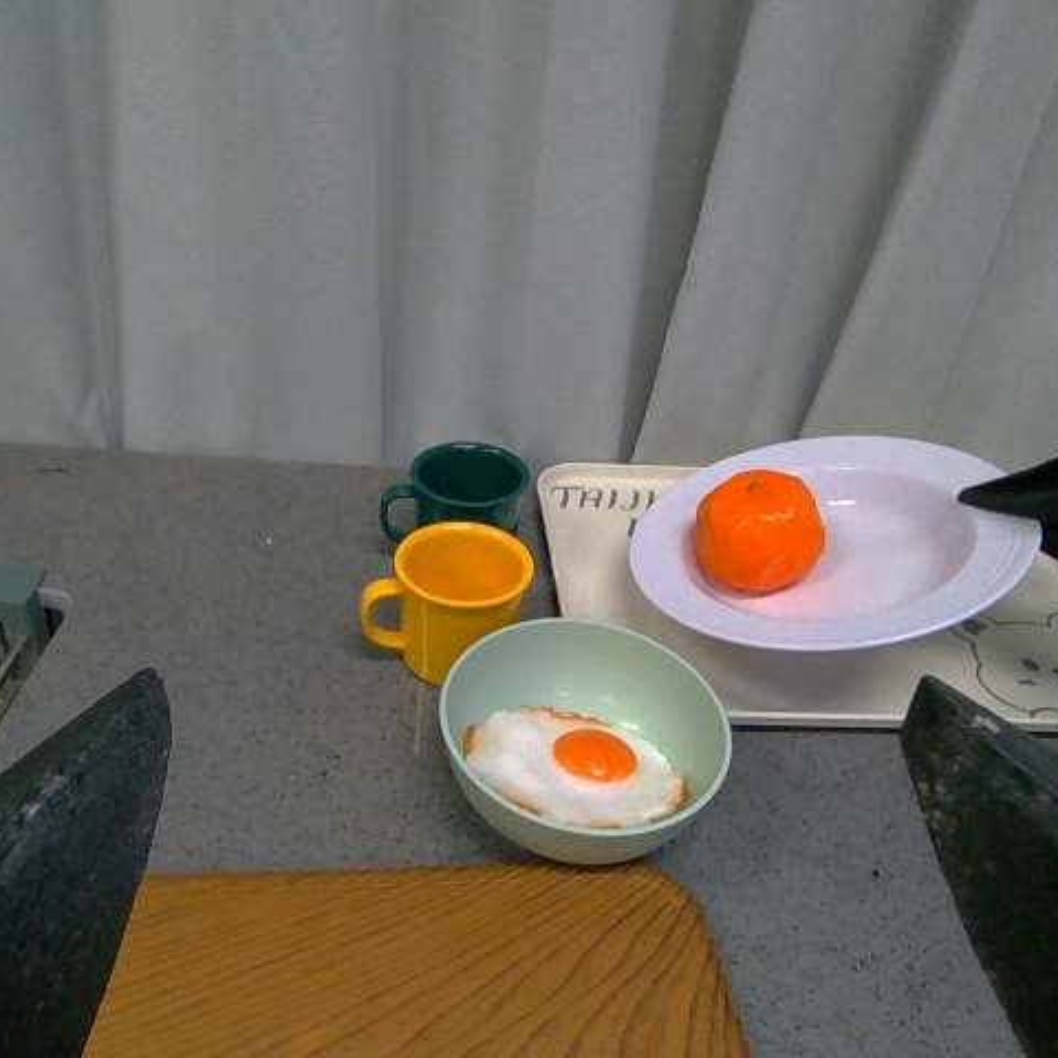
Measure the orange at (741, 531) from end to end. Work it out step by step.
Actual size ~ 7.2 cm
Edge pixels: (695, 531), (825, 531)
Size in pixels = 825 - 695 = 130 px
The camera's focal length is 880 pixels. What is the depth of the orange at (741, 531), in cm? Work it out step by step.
Distance from the camera = focal length * actual size / size in pixels = 880 * 7.2 / 130 = 48.7 cm
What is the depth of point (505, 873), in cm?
38.4
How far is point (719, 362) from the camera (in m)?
0.634
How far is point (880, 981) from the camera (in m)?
0.358
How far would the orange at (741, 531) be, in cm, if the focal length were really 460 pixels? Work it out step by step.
Distance from the camera = focal length * actual size / size in pixels = 460 * 7.2 / 130 = 25.5 cm
